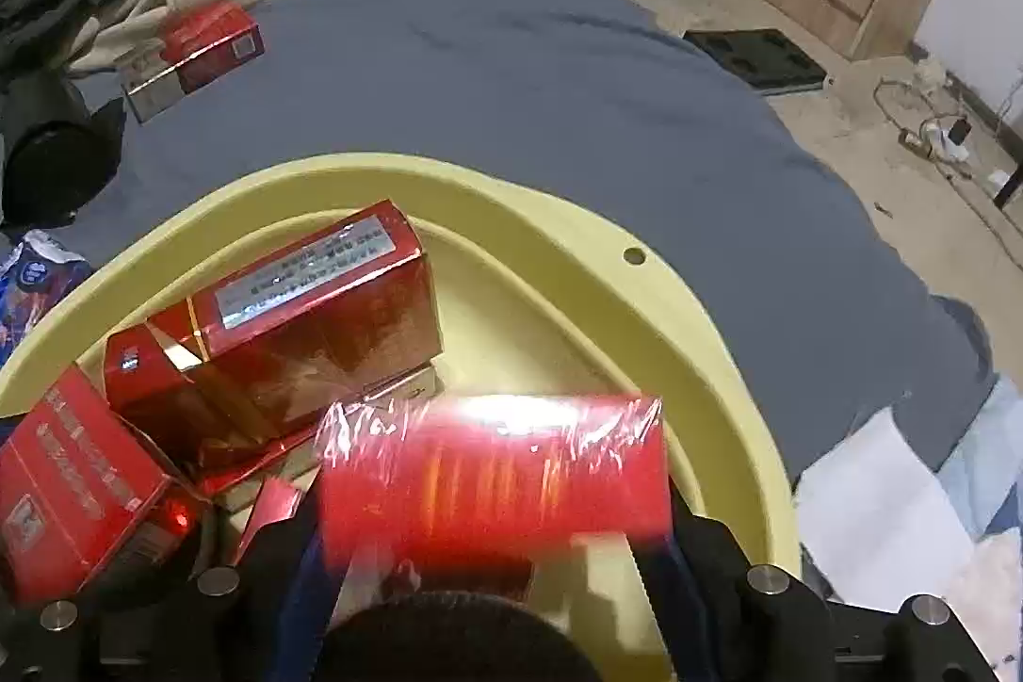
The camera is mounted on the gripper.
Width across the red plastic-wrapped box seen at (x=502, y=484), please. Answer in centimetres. The red plastic-wrapped box seen at (x=502, y=484): about 2.9 centimetres.
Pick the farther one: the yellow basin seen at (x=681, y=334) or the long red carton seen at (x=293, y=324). The yellow basin is the more distant one.
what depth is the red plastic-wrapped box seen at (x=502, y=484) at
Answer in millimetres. Depth: 92 millimetres.
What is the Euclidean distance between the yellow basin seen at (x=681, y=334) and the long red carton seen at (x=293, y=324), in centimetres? Estimated: 11.1 centimetres.
